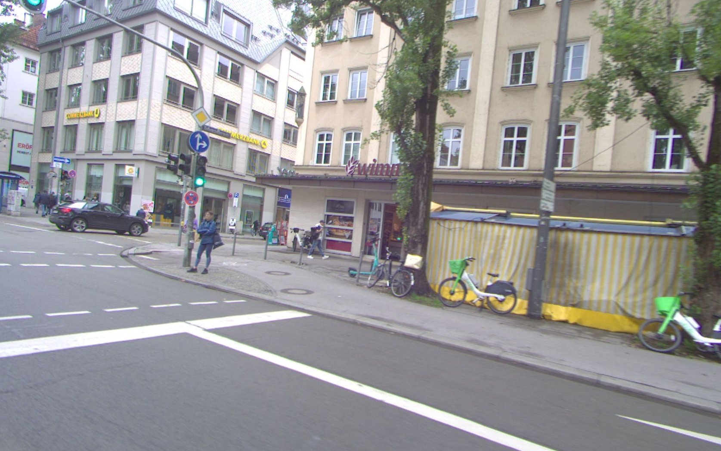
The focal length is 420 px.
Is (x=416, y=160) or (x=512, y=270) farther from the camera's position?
(x=416, y=160)

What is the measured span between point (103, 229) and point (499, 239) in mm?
19265

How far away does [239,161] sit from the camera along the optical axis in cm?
3781

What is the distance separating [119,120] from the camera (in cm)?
3318

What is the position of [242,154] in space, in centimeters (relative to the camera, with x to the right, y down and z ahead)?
(-1030, -596, 3809)

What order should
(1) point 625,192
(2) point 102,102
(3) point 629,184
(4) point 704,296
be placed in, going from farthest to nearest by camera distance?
(2) point 102,102 → (3) point 629,184 → (1) point 625,192 → (4) point 704,296

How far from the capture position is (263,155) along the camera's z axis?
40224mm

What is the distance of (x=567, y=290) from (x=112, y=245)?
16.4 metres

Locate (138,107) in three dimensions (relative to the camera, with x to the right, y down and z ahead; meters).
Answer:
(-15.94, -8.20, 31.76)

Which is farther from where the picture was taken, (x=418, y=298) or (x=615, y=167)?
(x=615, y=167)

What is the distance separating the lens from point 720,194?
7281 mm

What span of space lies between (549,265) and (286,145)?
35.8m

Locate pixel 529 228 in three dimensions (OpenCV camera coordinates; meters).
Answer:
(4.07, 0.07, 10.03)

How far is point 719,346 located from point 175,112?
112ft

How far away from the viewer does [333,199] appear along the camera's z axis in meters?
21.2

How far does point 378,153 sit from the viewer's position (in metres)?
20.0

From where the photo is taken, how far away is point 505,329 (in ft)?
25.9

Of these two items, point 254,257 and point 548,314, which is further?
point 254,257

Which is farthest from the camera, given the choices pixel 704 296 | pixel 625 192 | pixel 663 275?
pixel 625 192

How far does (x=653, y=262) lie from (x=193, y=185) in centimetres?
3256

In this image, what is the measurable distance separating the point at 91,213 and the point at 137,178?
1137 cm

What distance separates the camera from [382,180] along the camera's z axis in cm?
1807

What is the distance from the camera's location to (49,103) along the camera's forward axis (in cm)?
4100
